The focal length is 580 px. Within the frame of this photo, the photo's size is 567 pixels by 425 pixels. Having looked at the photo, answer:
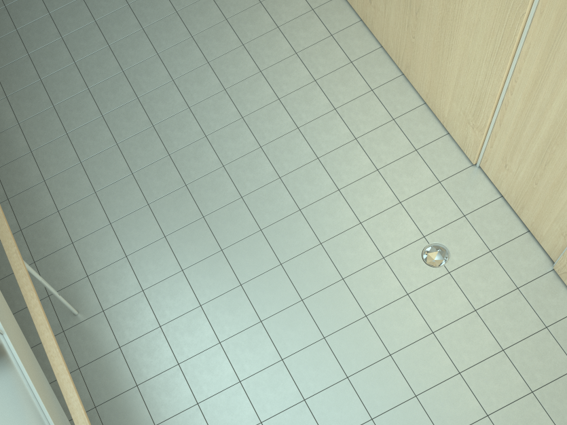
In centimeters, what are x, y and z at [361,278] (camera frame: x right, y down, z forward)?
(54, 45, 408)

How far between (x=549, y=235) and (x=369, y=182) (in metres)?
1.28

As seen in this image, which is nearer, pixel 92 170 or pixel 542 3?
pixel 542 3

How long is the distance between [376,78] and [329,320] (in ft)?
6.73

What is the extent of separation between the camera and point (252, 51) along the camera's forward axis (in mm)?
5282

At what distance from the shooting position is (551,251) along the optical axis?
157 inches

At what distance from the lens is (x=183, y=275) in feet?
13.9

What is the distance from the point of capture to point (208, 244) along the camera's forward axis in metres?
4.35

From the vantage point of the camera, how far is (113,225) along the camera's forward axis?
178 inches

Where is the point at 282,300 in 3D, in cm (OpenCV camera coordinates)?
(-1, 60, 405)

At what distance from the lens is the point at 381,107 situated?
4.85 metres

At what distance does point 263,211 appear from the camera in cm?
445

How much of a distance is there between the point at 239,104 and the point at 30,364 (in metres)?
2.80

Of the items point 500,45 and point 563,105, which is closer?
point 563,105

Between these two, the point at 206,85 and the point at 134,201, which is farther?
the point at 206,85

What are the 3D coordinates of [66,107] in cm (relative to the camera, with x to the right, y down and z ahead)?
(-179, -83, 518)

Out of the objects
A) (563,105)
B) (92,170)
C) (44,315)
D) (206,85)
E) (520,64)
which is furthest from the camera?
(206,85)

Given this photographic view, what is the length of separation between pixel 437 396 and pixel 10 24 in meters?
4.89

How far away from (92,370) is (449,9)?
129 inches

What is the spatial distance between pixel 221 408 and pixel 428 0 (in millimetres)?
2952

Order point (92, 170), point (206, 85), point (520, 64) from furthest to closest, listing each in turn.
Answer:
point (206, 85) > point (92, 170) > point (520, 64)

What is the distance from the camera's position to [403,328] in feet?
12.6

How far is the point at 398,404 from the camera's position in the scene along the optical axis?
11.7 ft
